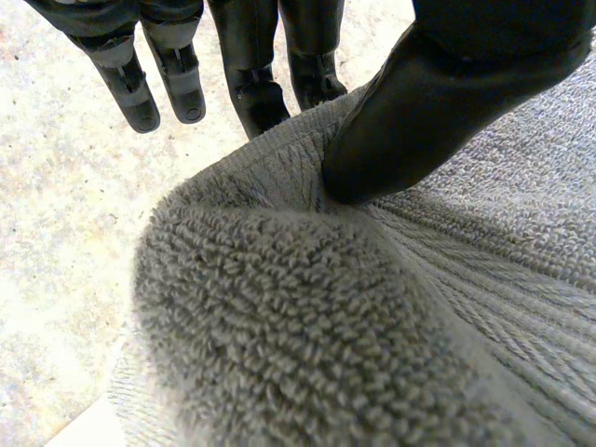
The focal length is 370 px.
[request] Measure the spot at 50,111 to the spot at 6,304, straight line. (Unit: centimeters)
[reply] 23.0 cm.
[request] Give me the depth of the spot at 50,111. (Unit: centimeters)
[reply] 43.0 cm.
[request] Depth reading at the spot at 47,163 in centimeters?
[reply] 43.0 cm.
[request] In this image, is the spot at 15,54 over 77 cm away from the camera? True or false?
[reply] False.
